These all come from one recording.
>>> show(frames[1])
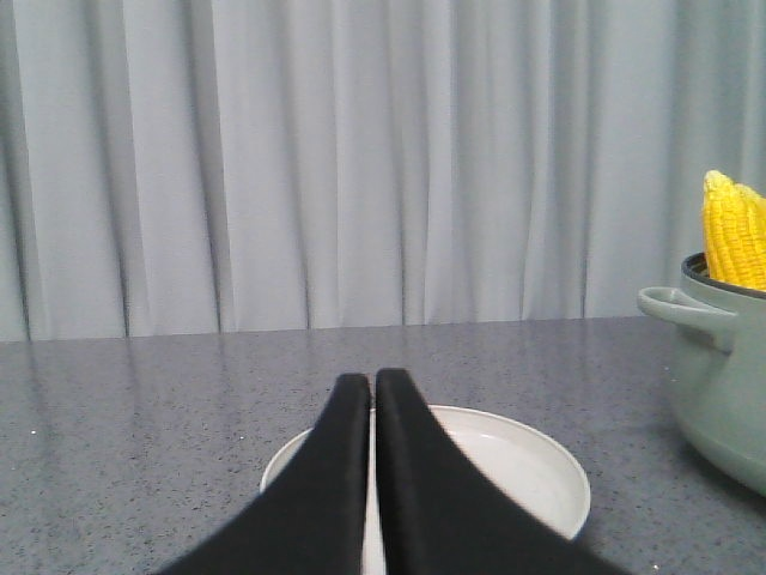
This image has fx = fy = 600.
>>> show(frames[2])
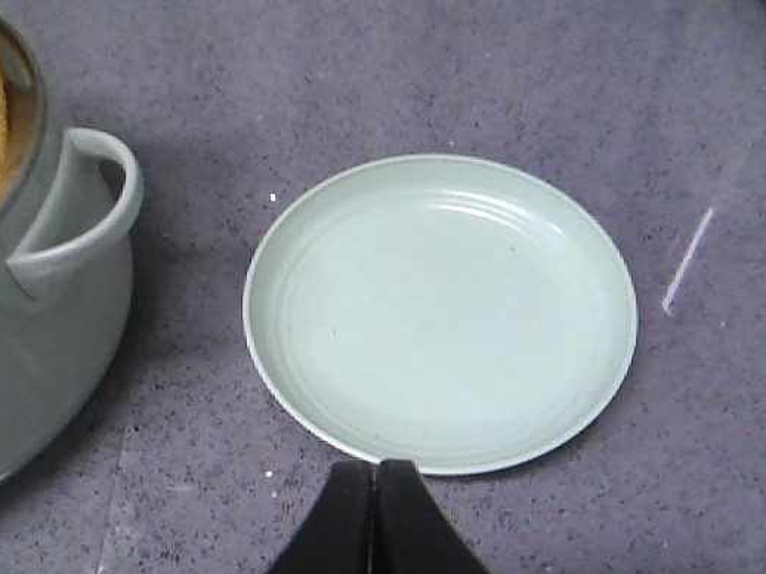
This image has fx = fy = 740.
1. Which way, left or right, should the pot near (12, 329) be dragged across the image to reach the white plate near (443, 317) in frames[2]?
right
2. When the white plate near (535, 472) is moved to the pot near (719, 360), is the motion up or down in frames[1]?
up
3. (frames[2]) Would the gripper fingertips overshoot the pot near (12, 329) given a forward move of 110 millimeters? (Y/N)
N
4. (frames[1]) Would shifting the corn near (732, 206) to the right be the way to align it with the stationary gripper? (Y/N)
N
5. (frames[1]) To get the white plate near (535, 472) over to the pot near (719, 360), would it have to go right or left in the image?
right
